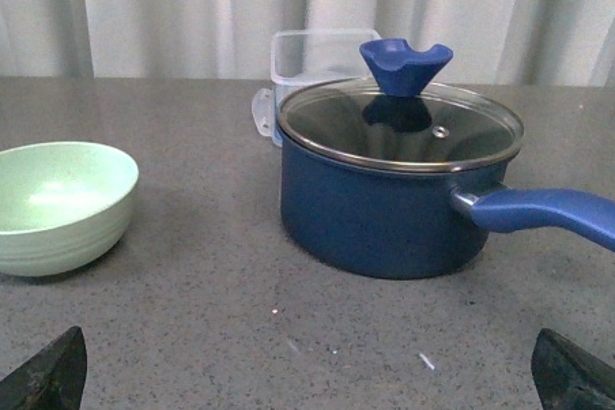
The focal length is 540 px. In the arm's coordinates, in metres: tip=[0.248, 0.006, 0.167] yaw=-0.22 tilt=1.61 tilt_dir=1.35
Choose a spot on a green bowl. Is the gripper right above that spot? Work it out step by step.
Green bowl: at (34, 210)
Where the gripper would land: below the picture
Gap right in the picture ≈ -0.184 m
Gap up in the picture ≈ 0.299 m
Picture right, in the arm's axes = (cos(yaw), sin(yaw)) = (cos(-0.22), sin(-0.22)) = (0.976, -0.218)
Picture up, in the arm's axes = (-sin(yaw), cos(yaw)) = (0.218, 0.976)
Move = gap right × picture right + gap up × picture up = -0.184 × (0.976, -0.218) + 0.299 × (0.218, 0.976) = (-0.114, 0.332) m
New position = tip + move = (0.248, 0.006) + (-0.114, 0.332) = (0.134, 0.338) m
Distance to move = √((-0.114)² + 0.332²) = 0.351 m
Lined up (within 0.02 m)? 0.351 ≥ 0.02, so no
